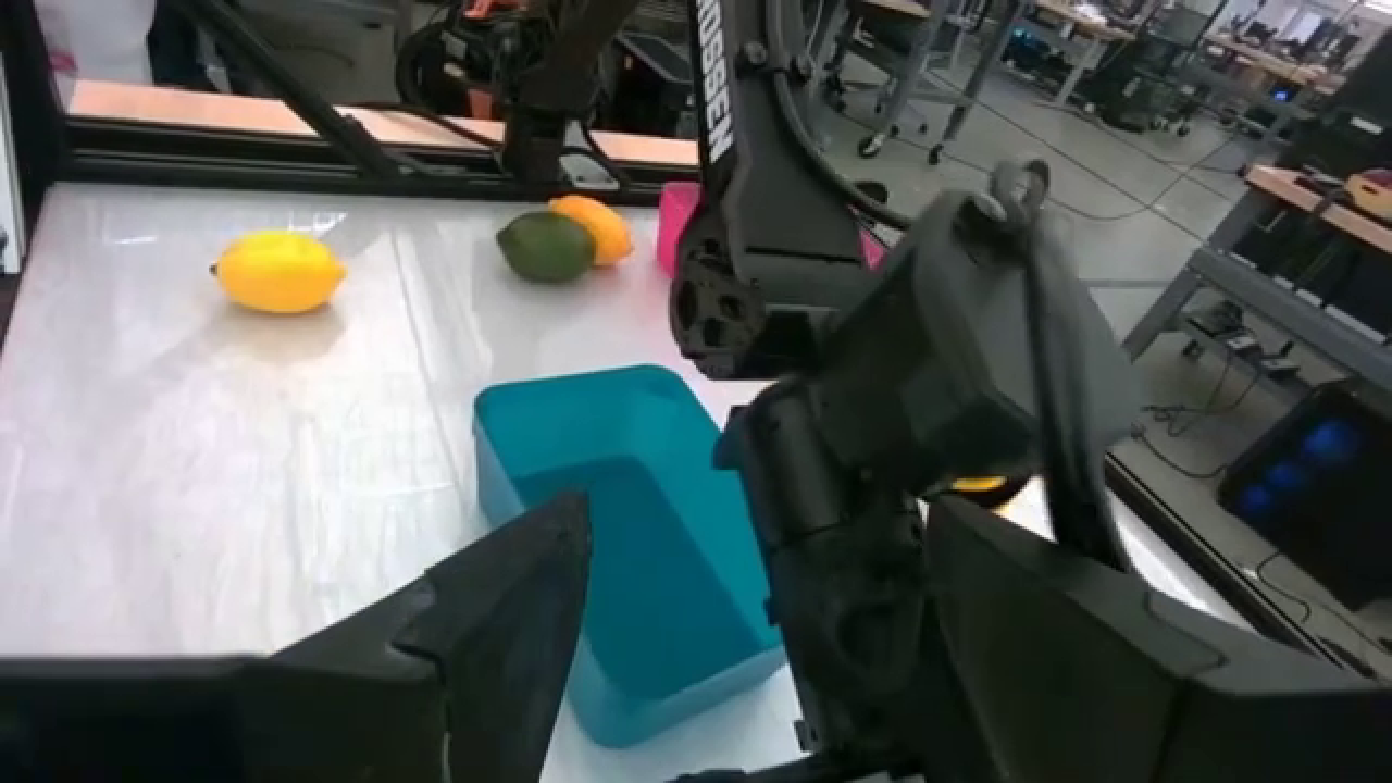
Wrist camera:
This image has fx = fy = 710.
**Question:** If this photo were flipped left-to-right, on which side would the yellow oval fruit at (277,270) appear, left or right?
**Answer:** Right.

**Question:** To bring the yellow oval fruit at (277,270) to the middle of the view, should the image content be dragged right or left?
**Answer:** Right.

